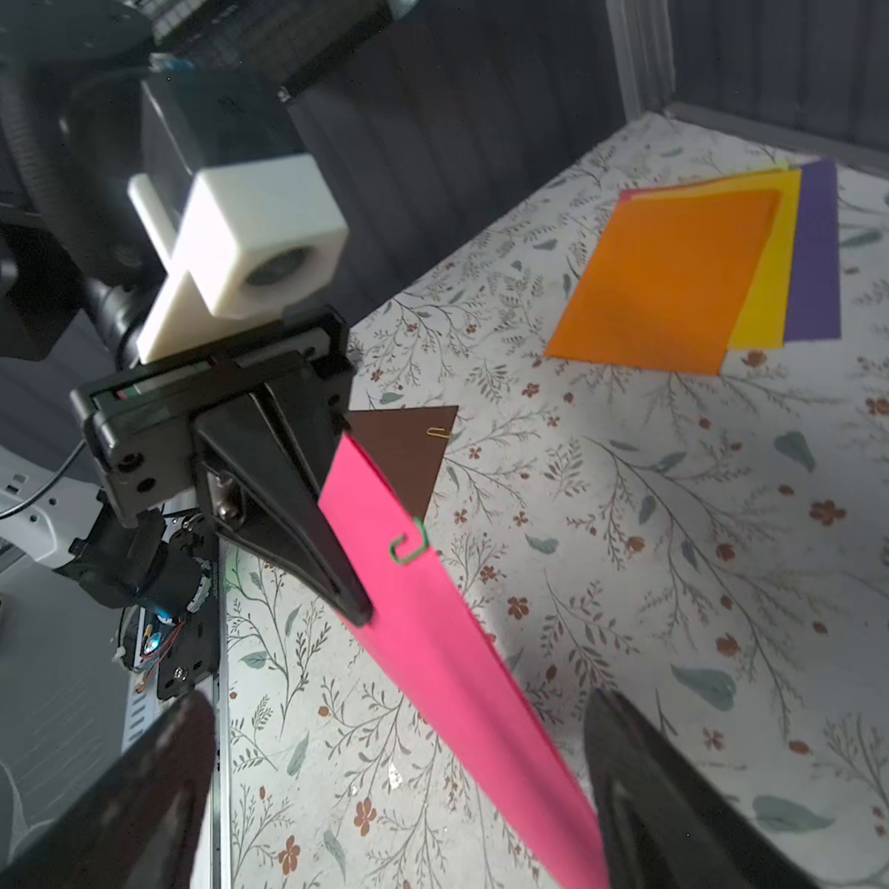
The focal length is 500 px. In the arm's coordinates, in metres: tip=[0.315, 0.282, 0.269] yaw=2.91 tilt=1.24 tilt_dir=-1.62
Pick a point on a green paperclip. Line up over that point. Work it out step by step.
Green paperclip: at (404, 560)
Spot straight below the gripper: (515, 785)
Gap right in the image ≈ -0.006 m
Gap up in the image ≈ 0.040 m
Image right, in the arm's axes = (cos(yaw), sin(yaw)) = (cos(2.91), sin(2.91)) = (-0.973, 0.230)
Image up, in the arm's axes = (-sin(yaw), cos(yaw)) = (-0.230, -0.973)
Move = gap right × image right + gap up × image up = -0.006 × (-0.973, 0.230) + 0.040 × (-0.230, -0.973) = (-0.003, -0.040) m
New position = tip + move = (0.315, 0.282) + (-0.003, -0.040) = (0.312, 0.242) m
Distance to move = √((-0.003)² + (-0.040)²) = 0.040 m
Lined up already (within 0.02 m)? 0.040 ≥ 0.02, so no
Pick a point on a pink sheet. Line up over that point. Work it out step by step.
Pink sheet: at (424, 637)
Spot straight below the gripper: (515, 785)
Gap right in the image ≈ -0.013 m
Gap up in the image ≈ 0.031 m
Image right, in the arm's axes = (cos(yaw), sin(yaw)) = (cos(2.91), sin(2.91)) = (-0.973, 0.230)
Image up, in the arm's axes = (-sin(yaw), cos(yaw)) = (-0.230, -0.973)
Move = gap right × image right + gap up × image up = -0.013 × (-0.973, 0.230) + 0.031 × (-0.230, -0.973) = (0.006, -0.033) m
New position = tip + move = (0.315, 0.282) + (0.006, -0.033) = (0.321, 0.249) m
Distance to move = √(0.006² + (-0.033)²) = 0.034 m
Lined up already (within 0.02 m)? 0.034 ≥ 0.02, so no
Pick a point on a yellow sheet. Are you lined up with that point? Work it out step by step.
Yellow sheet: at (760, 325)
Spot straight below the gripper: (515, 785)
Gap right in the image ≈ 0.186 m
Gap up in the image ≈ 0.303 m
Image right, in the arm's axes = (cos(yaw), sin(yaw)) = (cos(2.91), sin(2.91)) = (-0.973, 0.230)
Image up, in the arm's axes = (-sin(yaw), cos(yaw)) = (-0.230, -0.973)
Move = gap right × image right + gap up × image up = 0.186 × (-0.973, 0.230) + 0.303 × (-0.230, -0.973) = (-0.251, -0.252) m
New position = tip + move = (0.315, 0.282) + (-0.251, -0.252) = (0.064, 0.030) m
Distance to move = √((-0.251)² + (-0.252)²) = 0.356 m
Lined up (within 0.02 m)? 0.356 ≥ 0.02, so no
